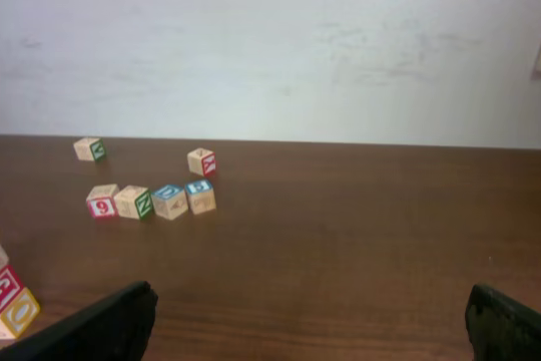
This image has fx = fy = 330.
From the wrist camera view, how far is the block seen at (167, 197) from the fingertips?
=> Around 13.8 inches to the block seen at (167, 197).
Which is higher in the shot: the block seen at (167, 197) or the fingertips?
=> The block seen at (167, 197) is higher in the shot.
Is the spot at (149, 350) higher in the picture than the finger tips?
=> No.
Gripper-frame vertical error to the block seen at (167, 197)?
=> Move the gripper 4.5 inches down.
